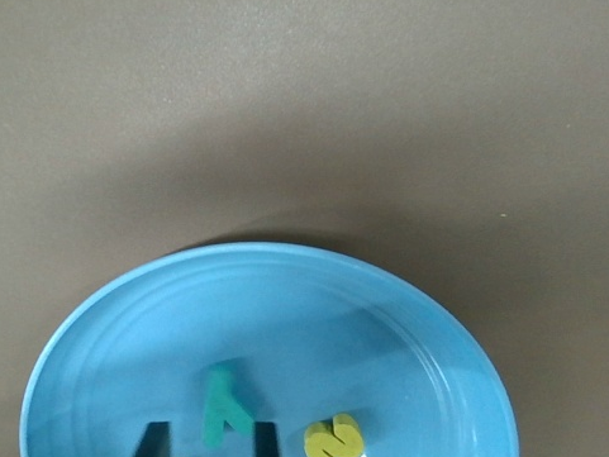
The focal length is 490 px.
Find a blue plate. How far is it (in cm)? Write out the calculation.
Location: (322, 334)
Endpoints: (23, 403), (508, 403)
Apparent span = 508 - 23 = 485 px
Actual span ~ 18.3 cm
Depth = focal length * actual span / apparent span = 490 * 18.3 / 485 = 18.5 cm
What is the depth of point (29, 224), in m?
0.20
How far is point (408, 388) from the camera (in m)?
0.20
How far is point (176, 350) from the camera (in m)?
0.20
